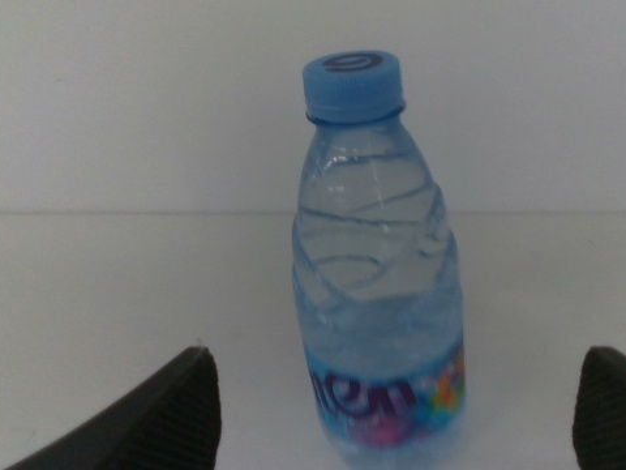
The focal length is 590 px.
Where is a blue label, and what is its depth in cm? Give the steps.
Position in the image: (382, 413)
Opposite edges: (316, 400), (463, 390)
Size in pixels = sqrt((463 - 316)^2 + (400 - 390)^2) = 147 px
True size: about 6.0 cm
Distance from the camera = focal length * true size / size in pixels = 590 * 6.0 / 147 = 24.1 cm
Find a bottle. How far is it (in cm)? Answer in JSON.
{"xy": [376, 265], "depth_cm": 20.4}
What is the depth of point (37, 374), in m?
0.327
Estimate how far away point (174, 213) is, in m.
0.479
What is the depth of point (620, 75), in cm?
36.1
